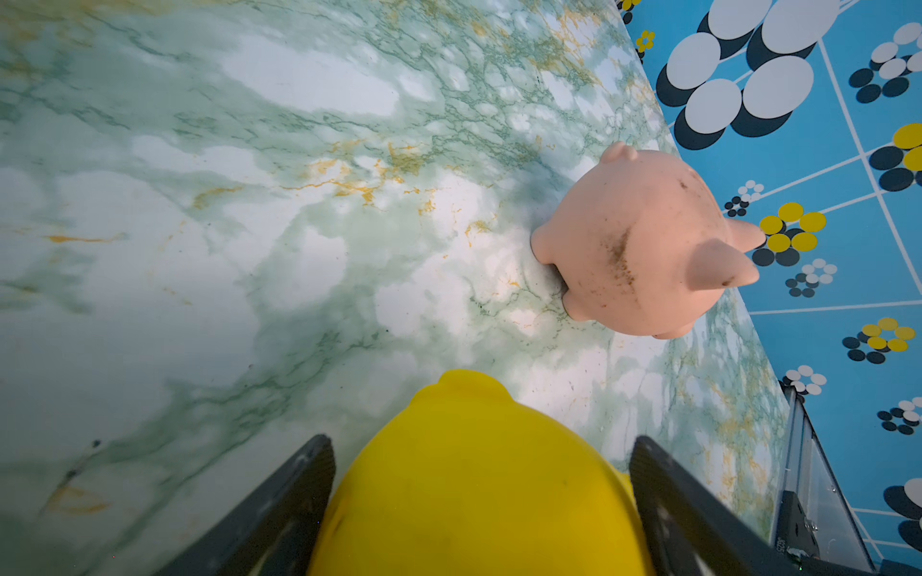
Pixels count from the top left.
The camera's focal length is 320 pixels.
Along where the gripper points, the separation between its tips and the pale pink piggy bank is 0.104 m.
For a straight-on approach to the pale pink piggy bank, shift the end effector 0.089 m right and 0.023 m up.
